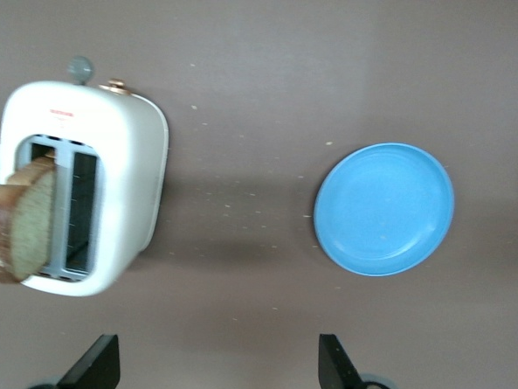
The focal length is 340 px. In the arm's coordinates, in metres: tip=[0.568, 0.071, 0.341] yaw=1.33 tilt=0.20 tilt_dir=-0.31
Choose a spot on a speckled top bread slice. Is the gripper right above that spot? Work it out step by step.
Speckled top bread slice: at (17, 216)
Going straight down, the gripper lands at: (237, 187)
Offset right in the picture ≈ -0.181 m
Offset up in the picture ≈ 0.027 m (as if seen from straight overhead; perspective puts the point's pixel below the landing spot)
Picture right, in the arm's axes = (cos(yaw), sin(yaw)) = (cos(1.33), sin(1.33)) = (0.238, 0.971)
Picture up, in the arm's axes = (-sin(yaw), cos(yaw)) = (-0.971, 0.238)
Move = offset right · picture right + offset up · picture up = -0.181 · (0.238, 0.971) + 0.027 · (-0.971, 0.238) = (-0.069, -0.169) m
New position = tip + move = (0.568, 0.071) + (-0.069, -0.169) = (0.499, -0.098) m
Distance to move = √((-0.069)² + (-0.169)²) = 0.183 m
Lined up (within 0.02 m)? 0.183 ≥ 0.02, so no
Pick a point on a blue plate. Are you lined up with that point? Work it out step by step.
Blue plate: at (384, 205)
Going straight down, the gripper lands at: (237, 187)
Offset right in the picture ≈ 0.218 m
Offset up in the picture ≈ -0.031 m
Picture right, in the arm's axes = (cos(yaw), sin(yaw)) = (cos(1.33), sin(1.33)) = (0.238, 0.971)
Picture up, in the arm's axes = (-sin(yaw), cos(yaw)) = (-0.971, 0.238)
Move = offset right · picture right + offset up · picture up = 0.218 · (0.238, 0.971) + (-0.031) · (-0.971, 0.238) = (0.082, 0.204) m
New position = tip + move = (0.568, 0.071) + (0.082, 0.204) = (0.650, 0.275) m
Distance to move = √(0.082² + 0.204²) = 0.220 m
Lined up (within 0.02 m)? 0.220 ≥ 0.02, so no
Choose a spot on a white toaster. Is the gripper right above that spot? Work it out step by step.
White toaster: at (105, 135)
Going straight down, the gripper lands at: (237, 187)
Offset right in the picture ≈ -0.120 m
Offset up in the picture ≈ 0.089 m
Picture right, in the arm's axes = (cos(yaw), sin(yaw)) = (cos(1.33), sin(1.33)) = (0.238, 0.971)
Picture up, in the arm's axes = (-sin(yaw), cos(yaw)) = (-0.971, 0.238)
Move = offset right · picture right + offset up · picture up = -0.120 · (0.238, 0.971) + 0.089 · (-0.971, 0.238) = (-0.115, -0.095) m
New position = tip + move = (0.568, 0.071) + (-0.115, -0.095) = (0.453, -0.024) m
Distance to move = √((-0.115)² + (-0.095)²) = 0.149 m
Lined up (within 0.02 m)? 0.149 ≥ 0.02, so no
